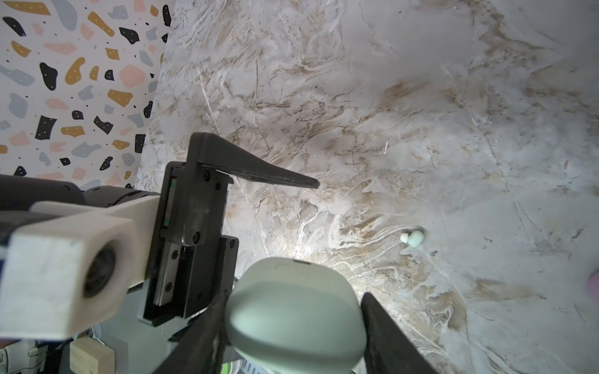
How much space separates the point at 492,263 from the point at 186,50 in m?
0.703

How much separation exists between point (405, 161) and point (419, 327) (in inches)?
8.15

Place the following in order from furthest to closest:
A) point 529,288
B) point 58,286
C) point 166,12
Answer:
point 166,12 > point 529,288 > point 58,286

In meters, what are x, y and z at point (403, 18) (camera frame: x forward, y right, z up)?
(0.298, 0.155, 0.223)

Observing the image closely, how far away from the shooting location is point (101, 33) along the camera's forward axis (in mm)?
506

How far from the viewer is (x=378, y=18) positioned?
31.3cm

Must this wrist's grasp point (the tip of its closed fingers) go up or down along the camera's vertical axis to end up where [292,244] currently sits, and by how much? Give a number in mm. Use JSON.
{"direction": "down", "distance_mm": 47}

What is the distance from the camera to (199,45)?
50.0 centimetres

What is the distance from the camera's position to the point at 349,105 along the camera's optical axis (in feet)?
1.079

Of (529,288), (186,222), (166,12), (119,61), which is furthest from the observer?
(166,12)

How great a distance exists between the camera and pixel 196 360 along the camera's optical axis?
0.065 meters

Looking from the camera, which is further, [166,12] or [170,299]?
[166,12]

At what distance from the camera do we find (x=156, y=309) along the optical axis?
140 mm

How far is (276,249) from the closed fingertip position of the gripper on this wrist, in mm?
295

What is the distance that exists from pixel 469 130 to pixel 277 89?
0.302m

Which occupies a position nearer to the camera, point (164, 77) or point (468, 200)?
point (468, 200)

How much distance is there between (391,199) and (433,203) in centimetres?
5.1

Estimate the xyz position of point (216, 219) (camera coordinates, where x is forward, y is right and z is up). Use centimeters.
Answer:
(17.3, -6.5, -2.7)

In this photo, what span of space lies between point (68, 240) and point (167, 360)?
0.050 metres

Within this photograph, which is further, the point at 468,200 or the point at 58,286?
the point at 468,200

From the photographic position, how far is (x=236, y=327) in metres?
0.081

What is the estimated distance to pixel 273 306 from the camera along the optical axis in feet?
0.265

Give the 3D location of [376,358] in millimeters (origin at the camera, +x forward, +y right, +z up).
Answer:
(80, 31, -62)

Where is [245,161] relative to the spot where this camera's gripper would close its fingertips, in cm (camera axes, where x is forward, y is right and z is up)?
(4.4, -3.1, 6.5)

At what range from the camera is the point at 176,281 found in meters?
0.152

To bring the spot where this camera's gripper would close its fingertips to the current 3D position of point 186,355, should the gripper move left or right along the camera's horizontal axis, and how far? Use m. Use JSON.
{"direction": "left", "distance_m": 0.031}

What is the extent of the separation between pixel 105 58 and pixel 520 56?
31.84 inches
